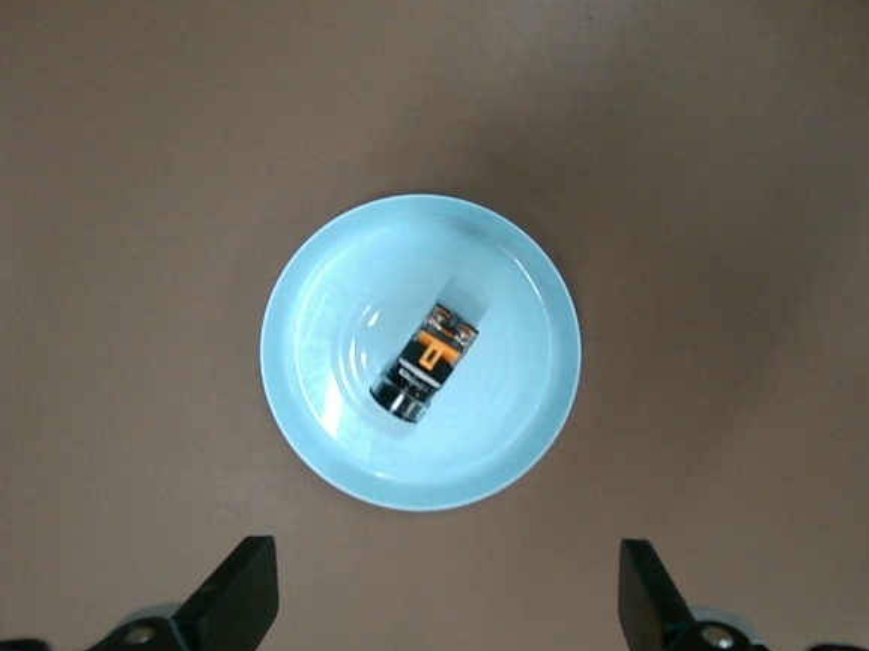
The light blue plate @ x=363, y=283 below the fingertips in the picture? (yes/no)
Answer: no
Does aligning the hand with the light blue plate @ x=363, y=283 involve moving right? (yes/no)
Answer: no
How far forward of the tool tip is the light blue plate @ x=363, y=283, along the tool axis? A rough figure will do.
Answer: 0.19 meters
